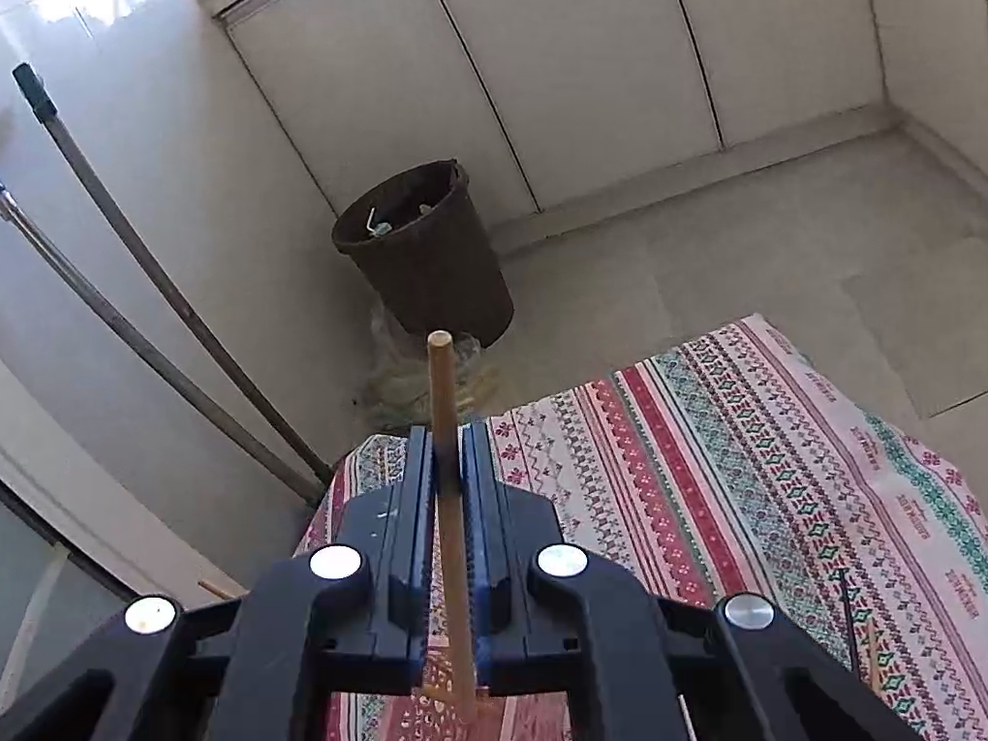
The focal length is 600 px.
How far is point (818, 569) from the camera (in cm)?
30.9
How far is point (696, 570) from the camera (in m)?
0.348
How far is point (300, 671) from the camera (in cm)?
5.8
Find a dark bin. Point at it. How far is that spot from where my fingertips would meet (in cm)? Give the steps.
Where the fingertips would meet: pixel (454, 465), depth: about 12.9 cm
Dark bin: pixel (435, 269), depth: about 98.2 cm
Ahead = object depth - fingertip depth = 98.2 - 12.9 = 85.3 cm
Right of the fingertips: about -2.4 cm
Down from the fingertips: about -8.7 cm
Total distance = sqrt(ahead^2 + right^2 + down^2) = sqrt(85.3^2 + (-2.4)^2 + (-8.7)^2) = 85.8 cm
